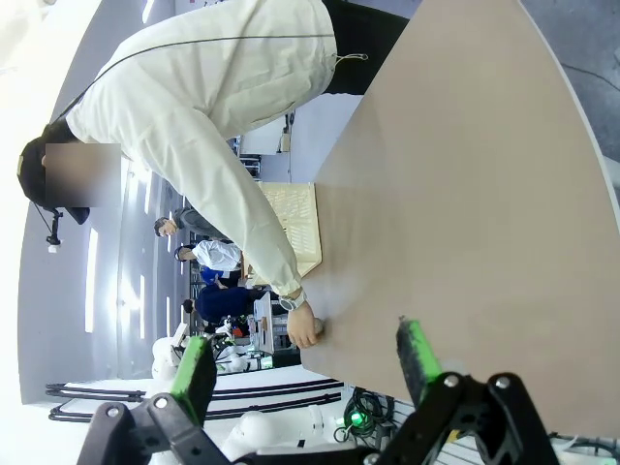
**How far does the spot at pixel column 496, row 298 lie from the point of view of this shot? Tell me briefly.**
I'd estimate 36.4 cm.

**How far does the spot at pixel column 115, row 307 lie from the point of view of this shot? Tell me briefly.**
I'd estimate 366.7 cm.

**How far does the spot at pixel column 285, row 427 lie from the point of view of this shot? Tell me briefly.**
I'd estimate 98.5 cm.

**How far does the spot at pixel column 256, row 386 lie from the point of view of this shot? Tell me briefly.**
I'd estimate 175.3 cm.

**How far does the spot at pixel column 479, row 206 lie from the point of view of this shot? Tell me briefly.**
I'd estimate 39.3 cm.

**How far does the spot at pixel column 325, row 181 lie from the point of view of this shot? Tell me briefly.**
I'd estimate 97.6 cm.

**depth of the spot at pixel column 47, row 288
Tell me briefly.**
The spot at pixel column 47, row 288 sits about 211.7 cm away.

